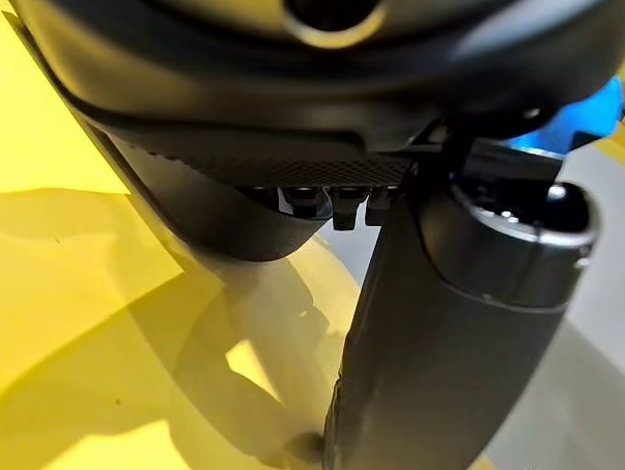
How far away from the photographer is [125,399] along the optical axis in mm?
106

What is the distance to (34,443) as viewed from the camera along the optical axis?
0.09 meters

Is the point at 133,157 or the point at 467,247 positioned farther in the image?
the point at 133,157

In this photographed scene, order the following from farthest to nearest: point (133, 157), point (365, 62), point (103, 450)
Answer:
1. point (133, 157)
2. point (103, 450)
3. point (365, 62)

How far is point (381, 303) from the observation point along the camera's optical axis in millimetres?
67

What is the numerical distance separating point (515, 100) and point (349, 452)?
0.303ft

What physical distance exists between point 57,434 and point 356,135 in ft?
0.38

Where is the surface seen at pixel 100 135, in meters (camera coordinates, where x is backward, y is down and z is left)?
(-0.161, -0.049, 0.104)

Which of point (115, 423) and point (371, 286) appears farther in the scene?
point (115, 423)

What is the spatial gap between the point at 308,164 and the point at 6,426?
10.7 centimetres

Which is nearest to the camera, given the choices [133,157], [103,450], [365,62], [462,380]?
[365,62]

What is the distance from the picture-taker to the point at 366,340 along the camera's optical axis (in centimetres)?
7.2

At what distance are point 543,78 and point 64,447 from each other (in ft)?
0.45

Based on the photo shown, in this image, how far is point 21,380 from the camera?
0.311 ft

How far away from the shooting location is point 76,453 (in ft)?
0.29

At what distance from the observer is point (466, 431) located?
0.07 meters

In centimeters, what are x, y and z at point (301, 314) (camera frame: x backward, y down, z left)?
(-17.7, 4.5, 0.6)

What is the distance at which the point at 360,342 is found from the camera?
0.244 feet

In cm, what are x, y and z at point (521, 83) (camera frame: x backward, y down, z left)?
(-4.2, -2.0, -2.8)

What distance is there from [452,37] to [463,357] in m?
0.05

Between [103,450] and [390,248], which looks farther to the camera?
[103,450]

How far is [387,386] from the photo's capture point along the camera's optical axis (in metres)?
0.07

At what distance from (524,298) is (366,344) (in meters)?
0.03
